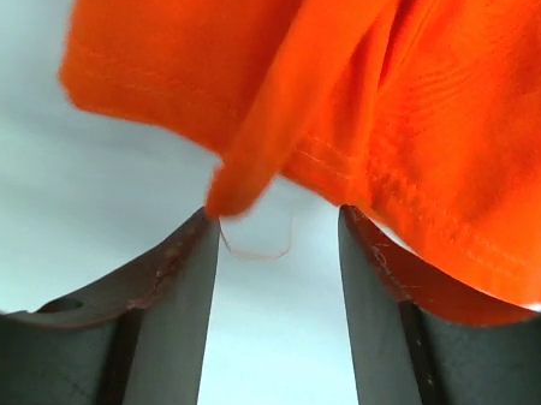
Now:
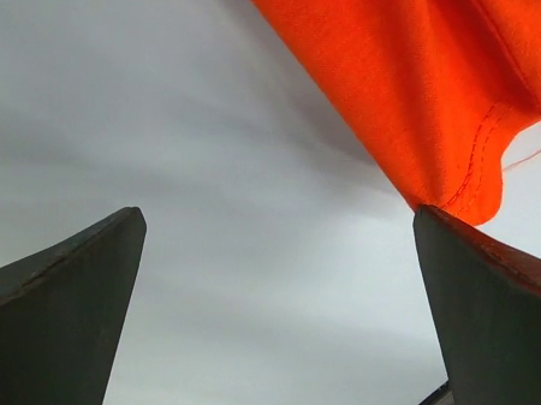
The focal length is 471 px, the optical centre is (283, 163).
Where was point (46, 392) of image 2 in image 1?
on the gripper
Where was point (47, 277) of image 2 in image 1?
on the gripper
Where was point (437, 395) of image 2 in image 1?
out of view
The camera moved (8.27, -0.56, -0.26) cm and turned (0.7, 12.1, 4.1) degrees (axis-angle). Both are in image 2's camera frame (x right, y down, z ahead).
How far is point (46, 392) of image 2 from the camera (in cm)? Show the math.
Same point in image 1: it moves with the camera, so can't triangulate
Depth by eye ≈ 8.9 cm
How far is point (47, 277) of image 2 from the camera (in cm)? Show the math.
Same point in image 1: it moves with the camera, so can't triangulate
Depth by eye ≈ 9.0 cm
